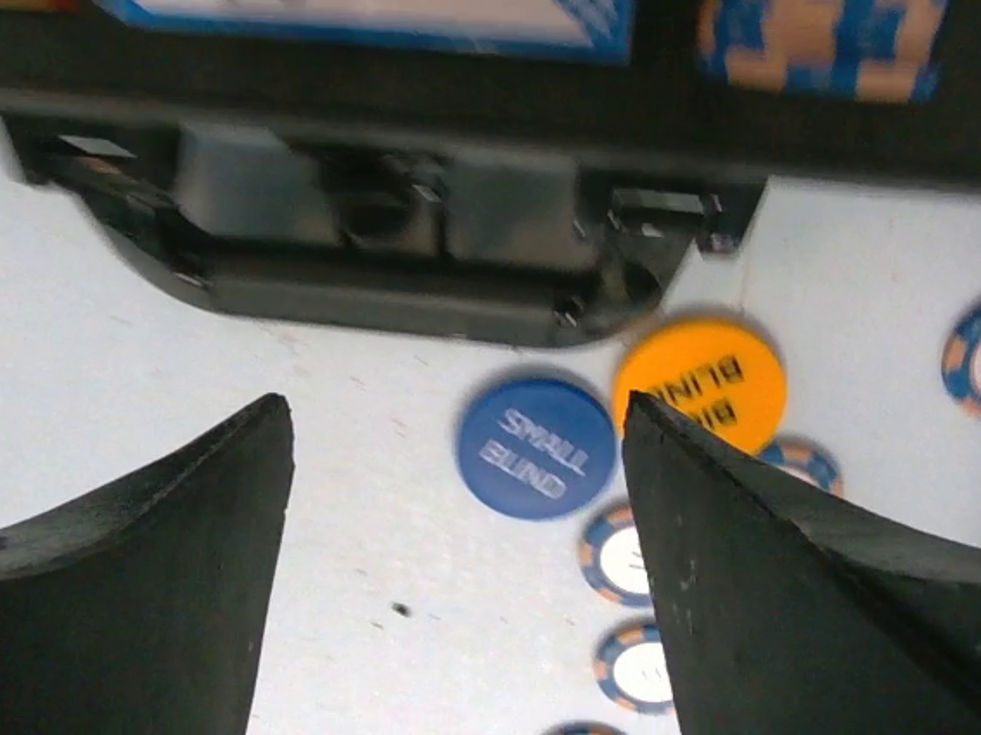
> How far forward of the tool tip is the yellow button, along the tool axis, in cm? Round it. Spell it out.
Four centimetres
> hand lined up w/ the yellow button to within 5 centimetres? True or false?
False
